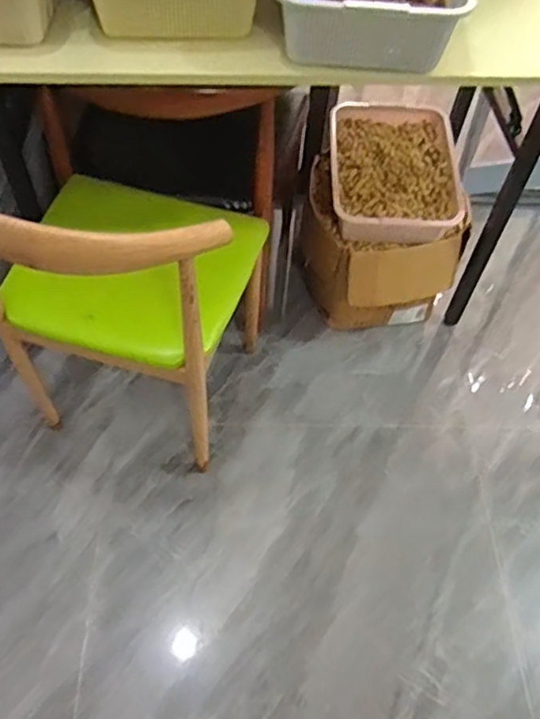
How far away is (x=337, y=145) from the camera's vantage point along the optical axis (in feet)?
4.50

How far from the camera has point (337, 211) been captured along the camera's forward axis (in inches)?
51.42

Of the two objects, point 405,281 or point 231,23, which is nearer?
point 231,23

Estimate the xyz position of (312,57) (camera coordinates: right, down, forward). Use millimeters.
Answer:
(60, -424, 876)

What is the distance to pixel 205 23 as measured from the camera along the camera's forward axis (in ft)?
2.98

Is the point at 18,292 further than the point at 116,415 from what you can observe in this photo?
No

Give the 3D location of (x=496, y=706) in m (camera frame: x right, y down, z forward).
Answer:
(0.407, 0.626, 1.128)

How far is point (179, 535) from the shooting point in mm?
1267

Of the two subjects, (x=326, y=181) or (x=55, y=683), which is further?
(x=326, y=181)

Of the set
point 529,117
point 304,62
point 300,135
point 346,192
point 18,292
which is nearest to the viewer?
point 304,62

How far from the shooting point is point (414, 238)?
133.0cm

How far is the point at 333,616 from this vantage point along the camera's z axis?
3.945 feet

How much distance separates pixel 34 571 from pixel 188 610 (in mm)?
309

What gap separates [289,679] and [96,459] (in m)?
0.59

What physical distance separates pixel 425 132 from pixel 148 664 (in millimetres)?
1251

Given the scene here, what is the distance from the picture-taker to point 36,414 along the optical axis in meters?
1.42

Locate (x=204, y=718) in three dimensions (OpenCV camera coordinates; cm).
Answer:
(-11.5, 63.1, 109.5)

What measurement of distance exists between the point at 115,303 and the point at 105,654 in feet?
2.10

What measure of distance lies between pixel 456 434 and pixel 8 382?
1.05 metres

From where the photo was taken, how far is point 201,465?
1.30m

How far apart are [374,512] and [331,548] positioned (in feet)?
0.40

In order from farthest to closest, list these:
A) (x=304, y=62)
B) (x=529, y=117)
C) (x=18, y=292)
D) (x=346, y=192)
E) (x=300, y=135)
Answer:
(x=300, y=135) > (x=346, y=192) > (x=529, y=117) > (x=18, y=292) > (x=304, y=62)

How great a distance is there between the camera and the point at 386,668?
1.15 m
